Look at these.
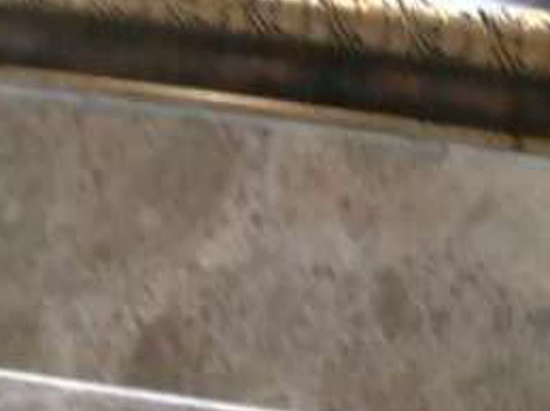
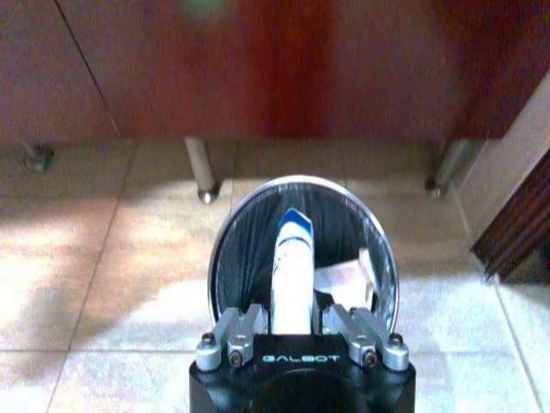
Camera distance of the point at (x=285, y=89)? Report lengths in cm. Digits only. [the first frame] 35.9
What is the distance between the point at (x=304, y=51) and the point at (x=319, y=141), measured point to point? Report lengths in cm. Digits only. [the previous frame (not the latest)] 3.5
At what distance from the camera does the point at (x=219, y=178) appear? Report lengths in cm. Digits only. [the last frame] 75.1
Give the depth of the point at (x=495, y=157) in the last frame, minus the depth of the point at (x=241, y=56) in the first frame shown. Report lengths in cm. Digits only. 22.6
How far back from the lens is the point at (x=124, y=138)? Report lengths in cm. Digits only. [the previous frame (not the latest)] 36.7
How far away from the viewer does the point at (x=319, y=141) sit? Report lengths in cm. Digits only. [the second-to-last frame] 36.0
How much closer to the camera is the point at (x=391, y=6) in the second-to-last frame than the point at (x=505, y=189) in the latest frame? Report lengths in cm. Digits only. 21.7
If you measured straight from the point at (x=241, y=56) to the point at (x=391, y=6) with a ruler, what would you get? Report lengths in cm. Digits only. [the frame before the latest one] 7.6
